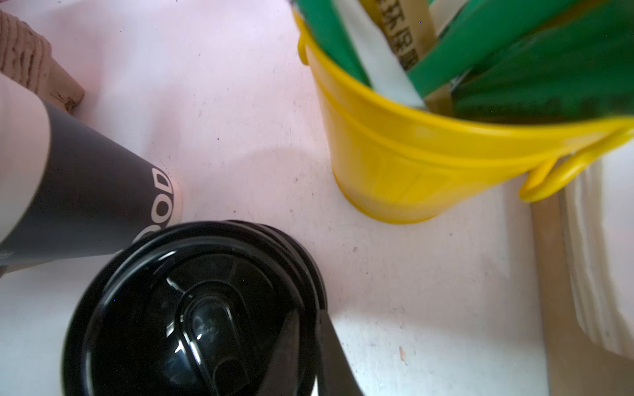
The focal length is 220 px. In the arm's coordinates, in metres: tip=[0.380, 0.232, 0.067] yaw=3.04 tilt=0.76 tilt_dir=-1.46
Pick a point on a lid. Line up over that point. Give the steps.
Lid: at (175, 327)
Going straight down, the gripper lands at: (307, 323)
Error right in the image ≈ -0.062 m
Error up in the image ≈ -0.004 m
Image right, in the arm's axes = (cos(yaw), sin(yaw)) = (cos(3.04), sin(3.04)) = (-0.995, 0.101)
Image up, in the arm's axes = (-sin(yaw), cos(yaw)) = (-0.101, -0.995)
Move = error right × image right + error up × image up = -0.062 × (-0.995, 0.101) + (-0.004) × (-0.101, -0.995) = (0.062, -0.002) m
New position = tip + move = (0.380, 0.232) + (0.062, -0.002) = (0.442, 0.230) m
Distance to move = √(0.062² + (-0.002)²) = 0.062 m
Lined up to begin with (within 0.02 m)? 0.062 ≥ 0.02, so no
